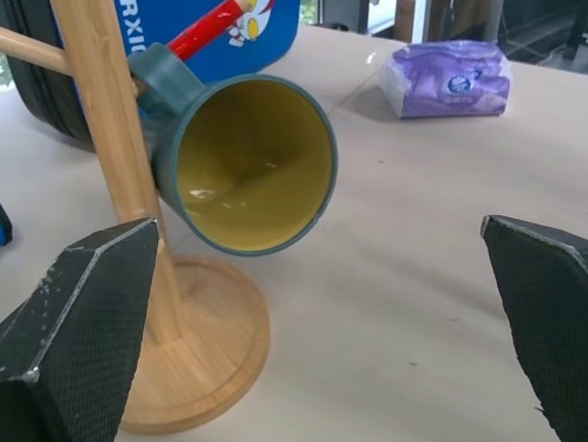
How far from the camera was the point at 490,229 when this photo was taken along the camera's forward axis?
9.9cm

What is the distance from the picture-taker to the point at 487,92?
1.530ft

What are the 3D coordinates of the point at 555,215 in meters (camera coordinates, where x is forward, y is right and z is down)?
(0.365, 0.202, -0.004)

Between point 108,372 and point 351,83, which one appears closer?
point 108,372

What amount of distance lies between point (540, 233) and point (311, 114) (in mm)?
162

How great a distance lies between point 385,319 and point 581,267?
228mm

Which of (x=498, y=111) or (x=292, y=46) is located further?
(x=292, y=46)

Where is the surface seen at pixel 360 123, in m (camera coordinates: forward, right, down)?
(0.483, 0.069, -0.101)

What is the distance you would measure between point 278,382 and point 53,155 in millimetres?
326

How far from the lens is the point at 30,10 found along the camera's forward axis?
35.2cm

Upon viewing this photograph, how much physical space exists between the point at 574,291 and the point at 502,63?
47.5cm

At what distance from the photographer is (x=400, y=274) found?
32.0cm

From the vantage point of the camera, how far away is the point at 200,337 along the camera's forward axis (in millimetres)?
274

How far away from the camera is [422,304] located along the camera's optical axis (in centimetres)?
30.0

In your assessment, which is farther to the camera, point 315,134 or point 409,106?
point 409,106

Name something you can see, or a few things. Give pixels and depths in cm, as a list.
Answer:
- low red-tipped peg (203, 25): 21.1 cm

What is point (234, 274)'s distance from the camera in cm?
31.0

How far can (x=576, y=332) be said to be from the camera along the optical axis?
7.2 cm
